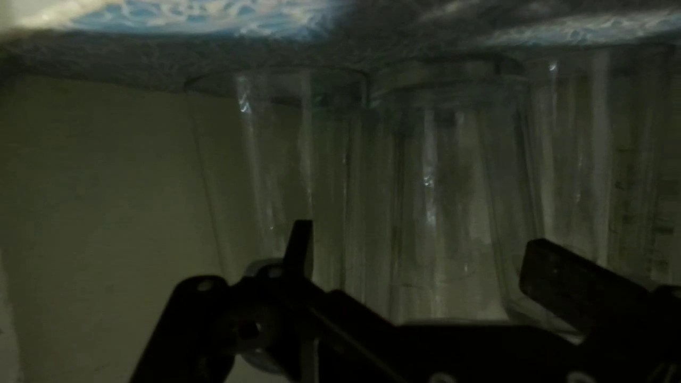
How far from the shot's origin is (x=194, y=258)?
191mm

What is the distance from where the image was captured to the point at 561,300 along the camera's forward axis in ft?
0.43

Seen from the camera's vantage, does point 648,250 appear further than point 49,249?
Yes

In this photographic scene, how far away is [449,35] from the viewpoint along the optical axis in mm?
121

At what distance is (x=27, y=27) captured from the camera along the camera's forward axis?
0.303ft

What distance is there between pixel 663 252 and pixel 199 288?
27.5 centimetres

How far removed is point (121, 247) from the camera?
0.523 ft

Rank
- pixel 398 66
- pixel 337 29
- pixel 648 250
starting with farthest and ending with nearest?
pixel 648 250 > pixel 398 66 > pixel 337 29

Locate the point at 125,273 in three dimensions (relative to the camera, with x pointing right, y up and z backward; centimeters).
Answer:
(-9.0, -3.3, -16.1)

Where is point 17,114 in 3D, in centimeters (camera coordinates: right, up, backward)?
(-10.7, 2.6, -12.9)

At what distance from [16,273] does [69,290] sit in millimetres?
18

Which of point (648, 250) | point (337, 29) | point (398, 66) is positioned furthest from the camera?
point (648, 250)

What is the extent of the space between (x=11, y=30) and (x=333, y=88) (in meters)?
0.13

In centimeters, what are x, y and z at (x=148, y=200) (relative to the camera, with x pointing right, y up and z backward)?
(-8.5, -0.3, -17.1)

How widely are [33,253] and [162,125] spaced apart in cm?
7.3

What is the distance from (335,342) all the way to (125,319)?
118mm

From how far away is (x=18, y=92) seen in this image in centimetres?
13.0

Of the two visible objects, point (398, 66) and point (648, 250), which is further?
point (648, 250)

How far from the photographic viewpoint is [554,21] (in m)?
0.12

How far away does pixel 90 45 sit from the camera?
0.349 ft

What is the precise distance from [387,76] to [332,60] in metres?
0.03

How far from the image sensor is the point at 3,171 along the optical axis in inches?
4.95
